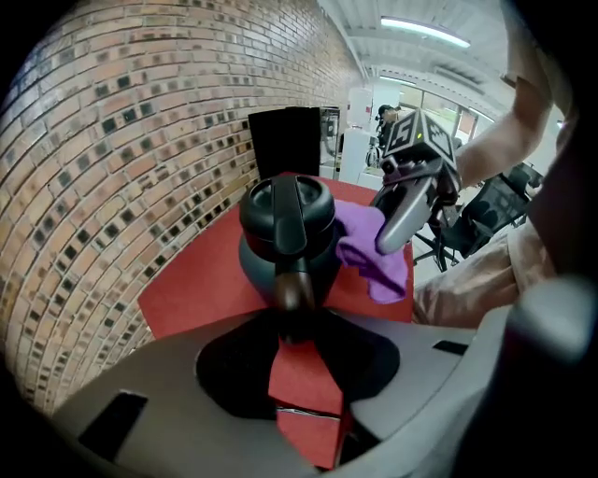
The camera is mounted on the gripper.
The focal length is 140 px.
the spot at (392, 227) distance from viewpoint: 12.8 cm
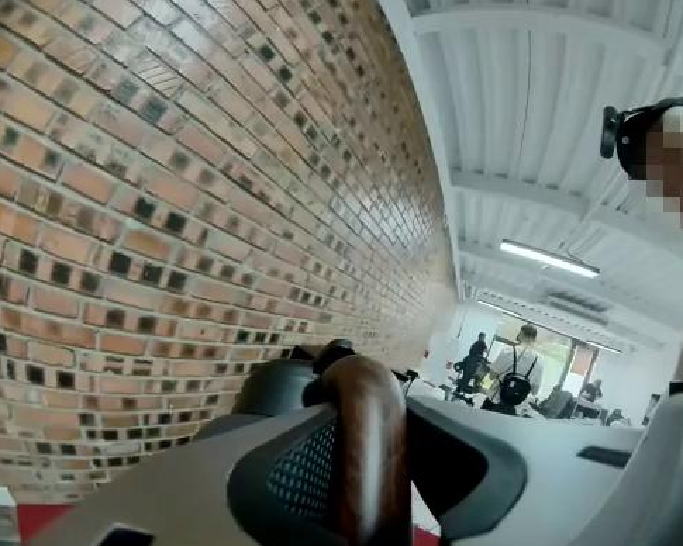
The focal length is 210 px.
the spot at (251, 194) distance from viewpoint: 54.8 cm
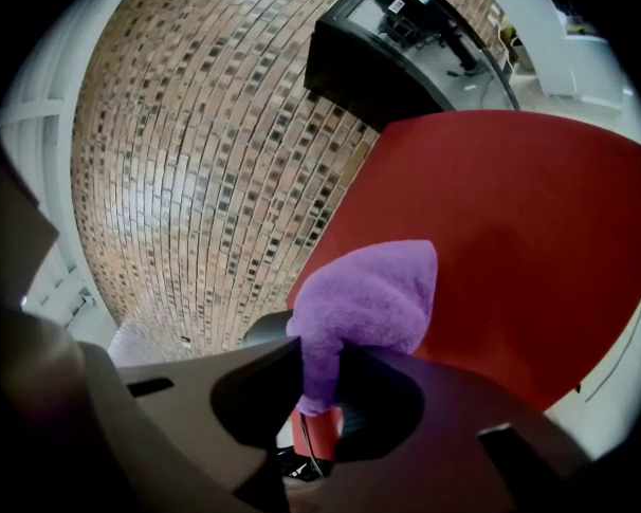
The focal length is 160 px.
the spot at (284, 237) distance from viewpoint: 82.8 cm
